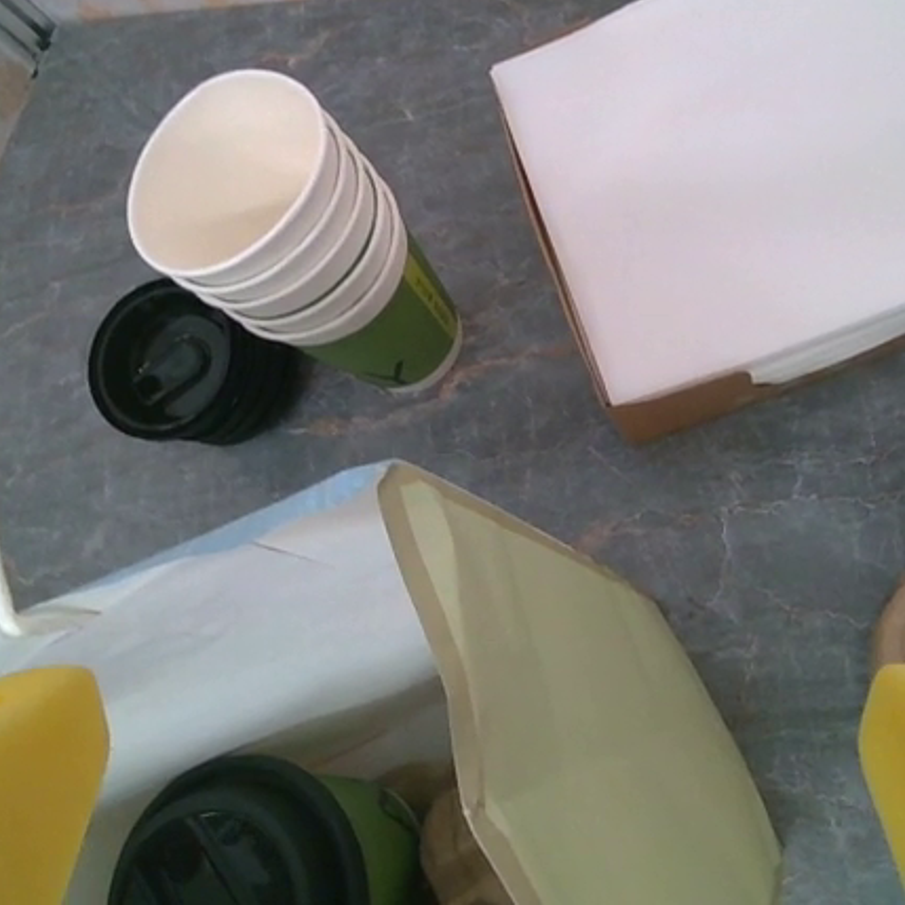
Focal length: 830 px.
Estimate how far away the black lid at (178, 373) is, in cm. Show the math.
Actual span ≈ 10.6 cm
Endpoints: (98, 329), (269, 424)
Span in the image = sqrt((269 - 98)^2 + (424 - 329)^2) = 196 px
Depth = focal length * actual span / span in the image = 830 * 10.6 / 196 = 44.9 cm
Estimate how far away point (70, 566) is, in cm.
49.6
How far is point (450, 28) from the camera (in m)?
0.534
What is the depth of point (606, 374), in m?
0.359
